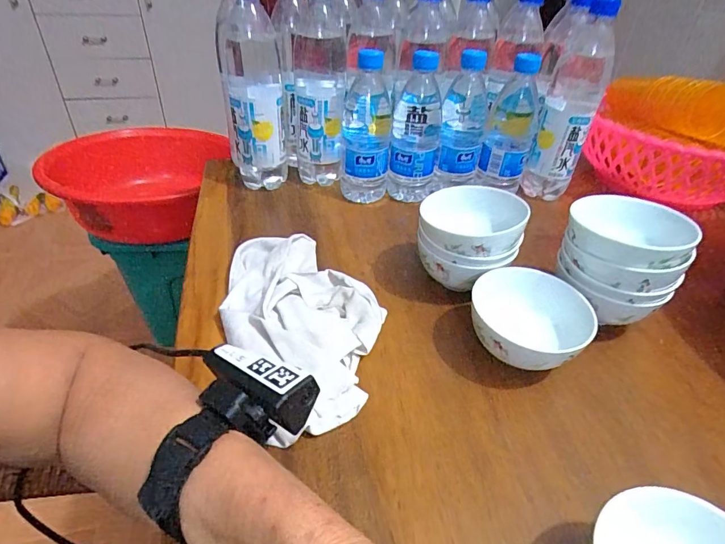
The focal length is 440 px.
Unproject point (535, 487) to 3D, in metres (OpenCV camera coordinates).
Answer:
(0.117, 0.145, 0.296)

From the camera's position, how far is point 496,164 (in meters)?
0.59

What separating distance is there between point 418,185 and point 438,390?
0.32 metres

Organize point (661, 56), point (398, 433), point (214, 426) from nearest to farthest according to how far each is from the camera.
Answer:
point (214, 426) < point (398, 433) < point (661, 56)

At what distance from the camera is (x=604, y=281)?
373 millimetres

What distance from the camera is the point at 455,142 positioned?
57.5cm

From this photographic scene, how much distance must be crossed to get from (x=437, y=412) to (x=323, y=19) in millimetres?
487

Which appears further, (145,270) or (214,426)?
(145,270)

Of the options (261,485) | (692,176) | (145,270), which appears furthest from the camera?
(145,270)

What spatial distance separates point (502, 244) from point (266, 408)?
0.25 m

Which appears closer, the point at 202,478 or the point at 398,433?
the point at 202,478

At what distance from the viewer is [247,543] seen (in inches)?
7.80

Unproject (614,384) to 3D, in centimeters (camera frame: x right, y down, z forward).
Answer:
(21.0, 9.4, 36.7)

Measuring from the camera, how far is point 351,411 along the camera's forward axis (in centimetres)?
33.1

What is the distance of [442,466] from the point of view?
0.30 meters

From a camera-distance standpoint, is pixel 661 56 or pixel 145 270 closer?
pixel 145 270

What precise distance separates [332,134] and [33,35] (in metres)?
2.09

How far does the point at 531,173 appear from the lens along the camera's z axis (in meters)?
0.61

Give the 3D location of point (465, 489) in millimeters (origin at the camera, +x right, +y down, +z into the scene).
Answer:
(68, 144, 292)

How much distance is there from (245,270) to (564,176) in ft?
1.46

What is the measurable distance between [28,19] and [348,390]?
235.5cm

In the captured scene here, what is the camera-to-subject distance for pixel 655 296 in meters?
0.37

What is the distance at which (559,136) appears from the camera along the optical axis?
1.861ft
